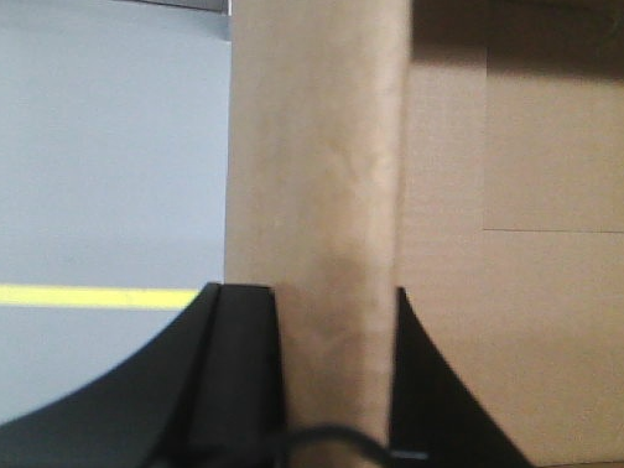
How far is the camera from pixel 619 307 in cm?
36.3

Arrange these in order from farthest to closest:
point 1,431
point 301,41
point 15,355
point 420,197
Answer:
point 15,355 → point 420,197 → point 301,41 → point 1,431

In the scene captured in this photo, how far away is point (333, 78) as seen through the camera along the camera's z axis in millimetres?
94

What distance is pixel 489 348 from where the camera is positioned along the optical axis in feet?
1.12

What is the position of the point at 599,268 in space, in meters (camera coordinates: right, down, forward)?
(0.165, 0.019, 0.361)

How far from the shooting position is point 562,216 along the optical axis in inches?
13.89

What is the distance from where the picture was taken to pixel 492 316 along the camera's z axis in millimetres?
345

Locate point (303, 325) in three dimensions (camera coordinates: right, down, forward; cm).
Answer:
(-0.1, 1.4, 9.5)

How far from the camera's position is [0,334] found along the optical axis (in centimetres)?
139.3

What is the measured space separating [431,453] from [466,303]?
0.914 ft

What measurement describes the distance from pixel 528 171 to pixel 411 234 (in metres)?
0.08

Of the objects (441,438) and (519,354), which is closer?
(441,438)

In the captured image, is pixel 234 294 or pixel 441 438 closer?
pixel 441 438

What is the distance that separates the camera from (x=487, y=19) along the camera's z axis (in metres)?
0.33

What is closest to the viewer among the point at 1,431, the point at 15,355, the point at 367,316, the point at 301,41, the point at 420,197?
the point at 1,431

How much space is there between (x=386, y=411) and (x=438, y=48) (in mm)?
277

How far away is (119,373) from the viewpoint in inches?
3.17

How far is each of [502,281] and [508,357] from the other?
4.1cm

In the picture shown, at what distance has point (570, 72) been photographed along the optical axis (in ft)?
1.13

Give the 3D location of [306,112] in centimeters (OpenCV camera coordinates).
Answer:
(-0.1, -2.1, 10.3)

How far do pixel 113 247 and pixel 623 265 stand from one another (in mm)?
1037

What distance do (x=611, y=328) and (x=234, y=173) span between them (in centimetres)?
26.7

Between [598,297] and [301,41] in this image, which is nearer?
[301,41]
